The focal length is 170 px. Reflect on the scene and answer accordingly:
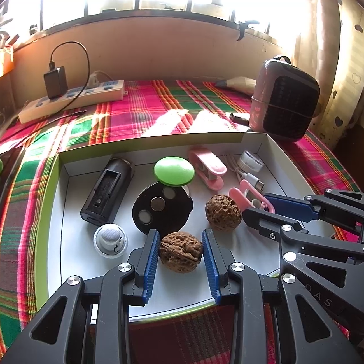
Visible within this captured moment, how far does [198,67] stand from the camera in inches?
17.00

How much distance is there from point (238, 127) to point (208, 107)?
3.25 inches

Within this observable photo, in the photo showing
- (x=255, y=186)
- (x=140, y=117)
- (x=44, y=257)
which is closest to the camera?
(x=44, y=257)

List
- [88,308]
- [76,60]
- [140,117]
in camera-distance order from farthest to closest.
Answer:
[76,60]
[140,117]
[88,308]

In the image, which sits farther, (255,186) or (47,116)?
(47,116)

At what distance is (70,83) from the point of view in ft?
1.150

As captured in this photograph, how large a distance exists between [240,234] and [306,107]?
0.752 ft

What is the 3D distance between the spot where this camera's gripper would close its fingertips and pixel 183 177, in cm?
4.5

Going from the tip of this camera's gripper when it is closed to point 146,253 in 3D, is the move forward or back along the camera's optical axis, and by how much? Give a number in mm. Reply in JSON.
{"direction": "back", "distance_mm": 42}

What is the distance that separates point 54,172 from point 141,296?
0.424ft

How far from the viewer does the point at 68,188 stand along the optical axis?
0.490 feet

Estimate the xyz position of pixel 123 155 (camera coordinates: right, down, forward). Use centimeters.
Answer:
(-5.8, -2.6, 16.2)

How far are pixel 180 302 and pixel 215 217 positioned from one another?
69mm

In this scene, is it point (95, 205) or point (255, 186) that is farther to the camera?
point (255, 186)

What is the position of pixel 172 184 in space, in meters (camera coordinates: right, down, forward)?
(-0.007, 0.002, 0.129)

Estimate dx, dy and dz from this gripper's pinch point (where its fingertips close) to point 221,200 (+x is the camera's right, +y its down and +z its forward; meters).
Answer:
(0.032, -0.027, 0.001)

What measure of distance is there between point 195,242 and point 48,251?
10.7 centimetres

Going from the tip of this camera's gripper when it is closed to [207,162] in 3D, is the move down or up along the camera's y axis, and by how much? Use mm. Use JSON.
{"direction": "up", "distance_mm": 59}

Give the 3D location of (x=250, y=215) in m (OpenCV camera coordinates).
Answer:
(0.058, 0.028, 0.135)

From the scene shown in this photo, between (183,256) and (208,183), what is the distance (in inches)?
3.19

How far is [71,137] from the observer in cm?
20.9

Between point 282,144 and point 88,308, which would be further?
point 282,144

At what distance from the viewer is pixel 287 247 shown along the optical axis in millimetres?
88

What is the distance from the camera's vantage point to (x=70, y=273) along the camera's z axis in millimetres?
98

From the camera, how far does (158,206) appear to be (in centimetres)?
12.2

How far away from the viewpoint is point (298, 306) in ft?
0.154

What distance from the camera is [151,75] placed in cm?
42.0
